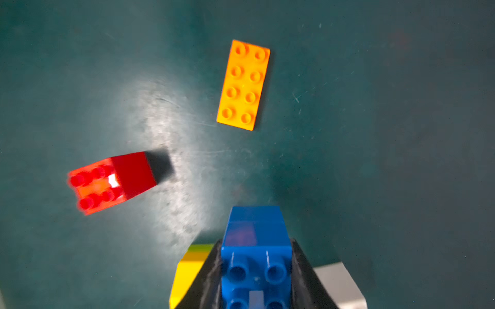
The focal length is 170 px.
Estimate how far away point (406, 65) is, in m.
0.16
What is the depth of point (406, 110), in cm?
15.9
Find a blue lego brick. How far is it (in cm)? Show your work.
Location: (256, 249)
Edges: (222, 257), (291, 257)
Size in pixels = 291 - 222 = 69 px
Actual size ≈ 3.2 cm
Distance from the camera = focal length · actual size / size in pixels = 170 · 3.2 / 69 = 7.9 cm
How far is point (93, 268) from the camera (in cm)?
17.2
